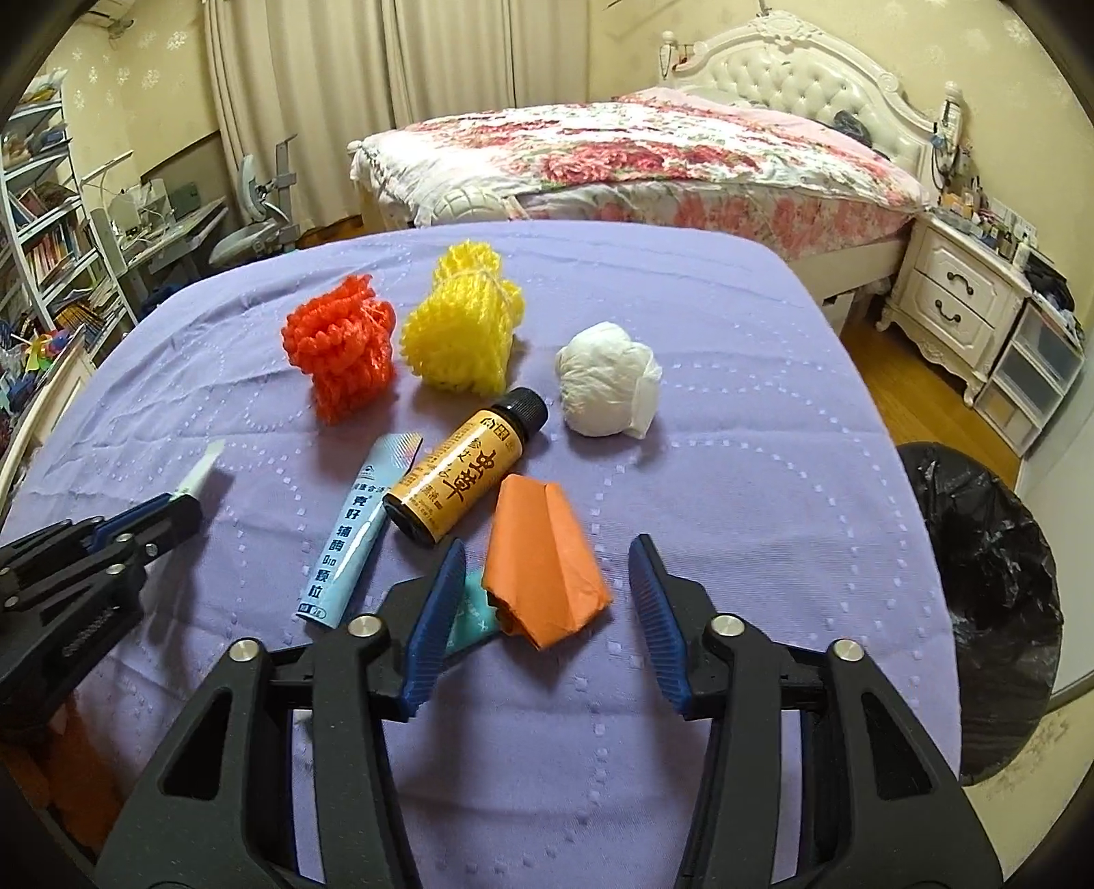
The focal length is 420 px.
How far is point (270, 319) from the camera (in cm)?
27.1
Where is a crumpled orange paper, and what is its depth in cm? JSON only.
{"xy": [548, 568], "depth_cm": 11.8}
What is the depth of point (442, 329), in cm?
16.3
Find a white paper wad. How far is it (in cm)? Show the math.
Position in the image: (609, 390)
Opposite edges: (606, 436), (610, 323)
Apparent span = √((610 - 606)² + (436 - 323)²) = 113 px
Actual span ≈ 4.5 cm
Distance from the camera = focal length × actual span / apparent span = 420 × 4.5 / 113 = 16.7 cm
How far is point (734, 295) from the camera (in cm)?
24.1
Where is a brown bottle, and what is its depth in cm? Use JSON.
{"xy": [465, 472], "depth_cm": 13.9}
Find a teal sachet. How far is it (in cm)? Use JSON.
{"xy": [472, 616], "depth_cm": 11.8}
